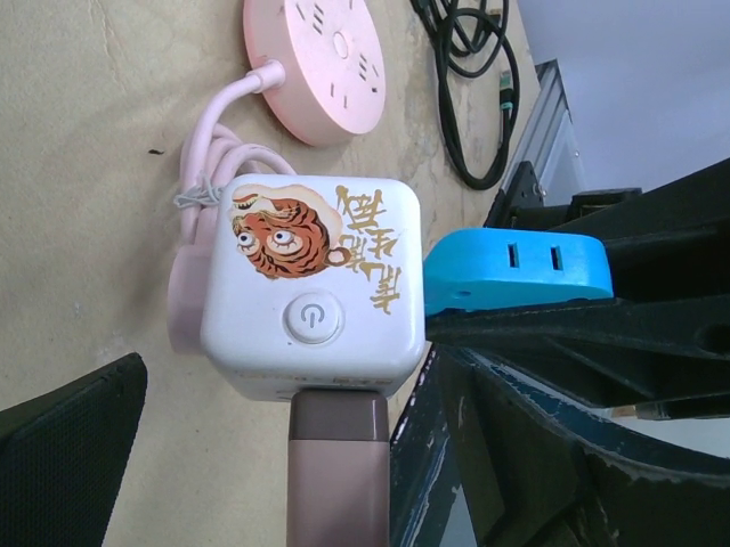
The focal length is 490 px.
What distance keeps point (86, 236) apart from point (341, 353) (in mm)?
136

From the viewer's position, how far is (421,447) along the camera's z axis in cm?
39.3

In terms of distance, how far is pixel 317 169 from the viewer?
30.6 centimetres

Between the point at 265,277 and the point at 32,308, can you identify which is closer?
the point at 265,277

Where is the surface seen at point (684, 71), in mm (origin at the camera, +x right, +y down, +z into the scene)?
(391, -249, 632)

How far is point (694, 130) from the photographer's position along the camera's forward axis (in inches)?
26.70

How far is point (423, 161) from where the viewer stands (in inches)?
16.18

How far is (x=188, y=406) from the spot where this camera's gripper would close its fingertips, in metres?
0.11

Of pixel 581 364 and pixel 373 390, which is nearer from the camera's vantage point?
pixel 373 390

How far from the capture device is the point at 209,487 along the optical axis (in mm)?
238

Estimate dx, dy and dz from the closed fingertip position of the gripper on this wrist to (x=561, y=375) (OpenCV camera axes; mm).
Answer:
(90, 11, 33)

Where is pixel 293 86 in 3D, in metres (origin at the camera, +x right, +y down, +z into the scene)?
(-0.038, -0.098, 0.254)

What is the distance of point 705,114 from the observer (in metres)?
0.66

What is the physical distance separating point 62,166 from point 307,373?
142 mm

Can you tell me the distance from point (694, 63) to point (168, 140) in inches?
25.98

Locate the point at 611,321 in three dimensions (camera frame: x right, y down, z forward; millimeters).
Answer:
(71, 14, 146)

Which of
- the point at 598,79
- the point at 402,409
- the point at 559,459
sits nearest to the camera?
the point at 559,459

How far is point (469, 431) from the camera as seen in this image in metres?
0.12

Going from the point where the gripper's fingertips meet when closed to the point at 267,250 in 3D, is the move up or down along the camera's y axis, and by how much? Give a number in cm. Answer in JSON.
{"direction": "up", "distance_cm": 3.2}

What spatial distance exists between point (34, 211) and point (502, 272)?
170 mm

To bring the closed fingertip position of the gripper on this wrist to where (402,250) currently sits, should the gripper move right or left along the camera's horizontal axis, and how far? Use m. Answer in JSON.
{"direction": "right", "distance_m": 0.029}

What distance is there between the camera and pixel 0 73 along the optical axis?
0.17m

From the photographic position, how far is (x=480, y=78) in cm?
50.0

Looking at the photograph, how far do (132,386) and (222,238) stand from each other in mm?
47

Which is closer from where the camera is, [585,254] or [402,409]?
[585,254]

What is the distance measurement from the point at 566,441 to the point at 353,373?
1.98 inches

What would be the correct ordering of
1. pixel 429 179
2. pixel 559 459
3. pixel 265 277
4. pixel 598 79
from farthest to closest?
pixel 598 79, pixel 429 179, pixel 265 277, pixel 559 459
